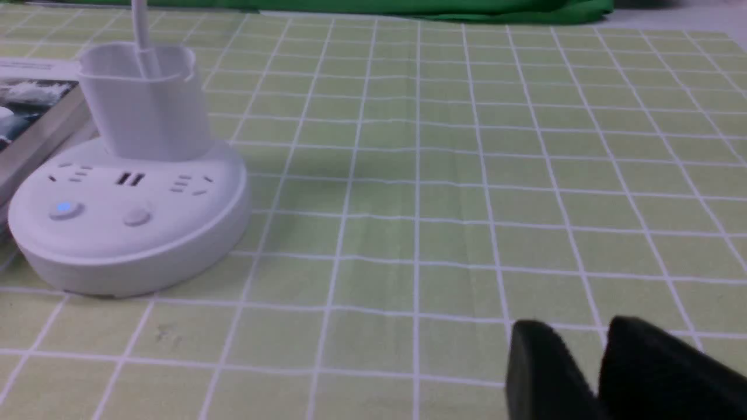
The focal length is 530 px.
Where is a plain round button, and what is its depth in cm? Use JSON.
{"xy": [66, 210], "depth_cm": 29.4}
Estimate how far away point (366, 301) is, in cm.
29.4
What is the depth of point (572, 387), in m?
0.089
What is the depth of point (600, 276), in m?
0.313
